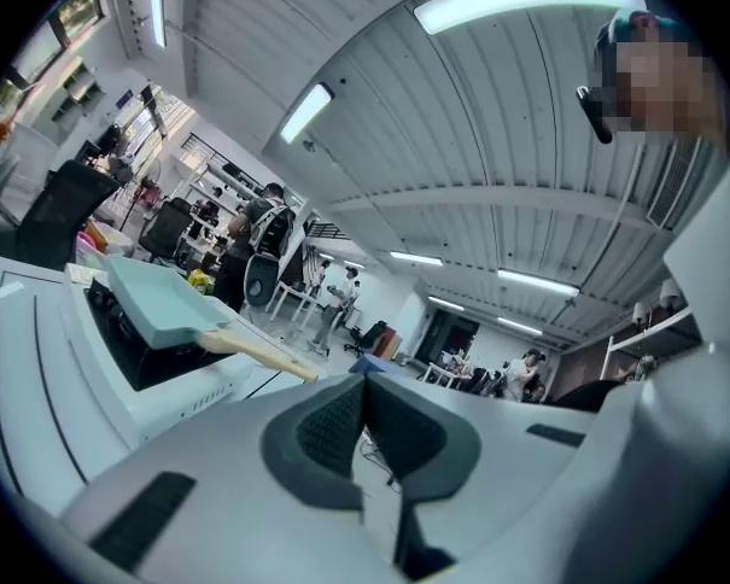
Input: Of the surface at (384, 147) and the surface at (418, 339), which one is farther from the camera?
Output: The surface at (418, 339) is the farther one.
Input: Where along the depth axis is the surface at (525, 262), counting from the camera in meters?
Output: 2.38 meters.
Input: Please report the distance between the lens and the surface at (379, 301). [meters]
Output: The depth is 5.05 meters.
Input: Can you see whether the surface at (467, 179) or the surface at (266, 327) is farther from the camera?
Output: Looks like the surface at (266, 327).
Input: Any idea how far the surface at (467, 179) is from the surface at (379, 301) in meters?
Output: Estimated: 3.74 meters.
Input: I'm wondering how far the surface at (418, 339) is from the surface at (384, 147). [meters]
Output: I'd say 4.41 meters.
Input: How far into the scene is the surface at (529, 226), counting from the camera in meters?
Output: About 1.75 meters from the camera.
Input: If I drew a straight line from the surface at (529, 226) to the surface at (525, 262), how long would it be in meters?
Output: My estimate is 0.90 meters.
